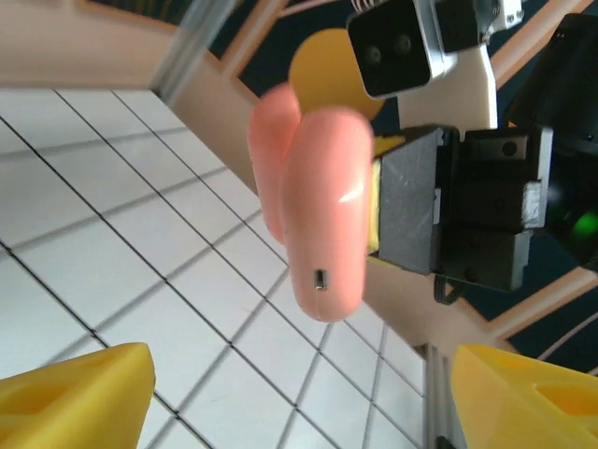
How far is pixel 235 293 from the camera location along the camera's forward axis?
1.520ft

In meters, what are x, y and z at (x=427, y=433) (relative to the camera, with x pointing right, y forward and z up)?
(0.188, 0.529, -0.299)

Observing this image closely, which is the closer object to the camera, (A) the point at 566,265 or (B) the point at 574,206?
(B) the point at 574,206

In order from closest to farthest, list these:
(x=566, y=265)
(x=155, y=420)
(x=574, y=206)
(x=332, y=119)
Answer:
(x=332, y=119)
(x=574, y=206)
(x=155, y=420)
(x=566, y=265)

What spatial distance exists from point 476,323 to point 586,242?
535 millimetres

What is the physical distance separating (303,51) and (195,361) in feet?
1.730

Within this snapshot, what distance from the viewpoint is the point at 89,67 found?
554 millimetres

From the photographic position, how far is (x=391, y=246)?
0.450 ft

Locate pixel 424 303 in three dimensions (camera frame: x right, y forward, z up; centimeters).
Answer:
(24.6, 71.2, -14.9)

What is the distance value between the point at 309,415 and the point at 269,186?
1.243 feet

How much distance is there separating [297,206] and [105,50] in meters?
0.613

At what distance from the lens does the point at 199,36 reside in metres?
0.666

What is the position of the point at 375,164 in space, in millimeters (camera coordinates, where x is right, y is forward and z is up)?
(27, 127, 21)

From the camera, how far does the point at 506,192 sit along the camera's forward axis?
14.8cm

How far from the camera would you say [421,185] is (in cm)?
14.5

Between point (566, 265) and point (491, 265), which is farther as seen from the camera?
point (566, 265)

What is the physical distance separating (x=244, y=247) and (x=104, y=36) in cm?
36.9

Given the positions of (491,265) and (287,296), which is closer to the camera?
(491,265)

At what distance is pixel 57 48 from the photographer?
0.485m

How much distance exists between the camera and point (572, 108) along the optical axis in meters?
0.187

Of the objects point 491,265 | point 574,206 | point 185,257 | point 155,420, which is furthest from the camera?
point 185,257

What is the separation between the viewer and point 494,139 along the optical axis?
156mm
